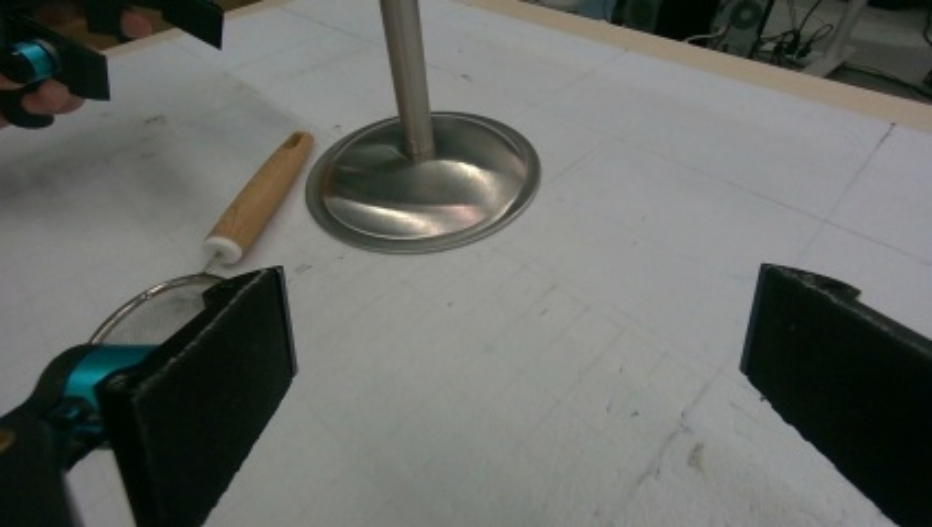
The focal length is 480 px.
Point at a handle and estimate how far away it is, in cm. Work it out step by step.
Location: (240, 225)
Endpoints: (247, 185), (275, 206)
Size in pixels = √((275 − 247)² + (206 − 185)²) = 35 px
True size ≈ 2.0 cm
Distance from the camera = focal length × true size ÷ size in pixels = 480 × 2.0 ÷ 35 = 27.4 cm
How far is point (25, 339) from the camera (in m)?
0.230
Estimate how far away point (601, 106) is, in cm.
35.2
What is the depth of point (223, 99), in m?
0.400
